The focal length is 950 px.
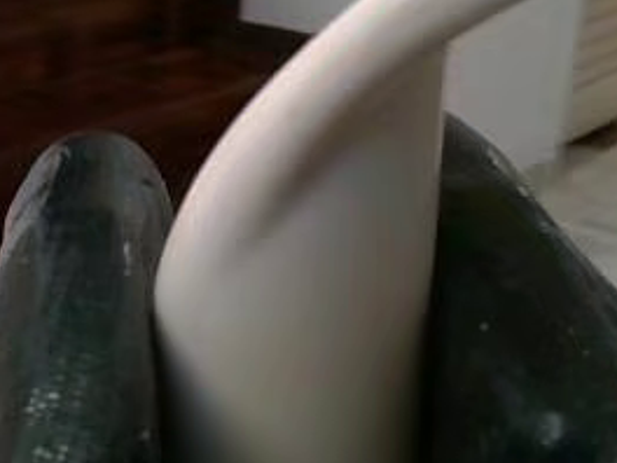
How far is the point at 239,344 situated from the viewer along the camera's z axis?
0.210 feet

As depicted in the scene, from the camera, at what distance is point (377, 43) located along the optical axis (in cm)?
5.7

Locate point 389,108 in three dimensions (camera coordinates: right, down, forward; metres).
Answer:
(0.005, -0.008, 0.060)

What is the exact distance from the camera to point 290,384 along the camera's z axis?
0.065m

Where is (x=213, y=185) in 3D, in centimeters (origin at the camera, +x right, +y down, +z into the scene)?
(-0.6, -0.3, 6.2)

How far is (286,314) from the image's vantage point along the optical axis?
63 millimetres

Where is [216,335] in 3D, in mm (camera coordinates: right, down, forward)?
(-6, 7, 64)

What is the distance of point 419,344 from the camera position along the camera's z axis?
0.069m

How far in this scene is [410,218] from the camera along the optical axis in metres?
0.064

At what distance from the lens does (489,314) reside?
66 mm

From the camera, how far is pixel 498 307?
0.216ft

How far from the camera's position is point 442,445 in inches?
2.59
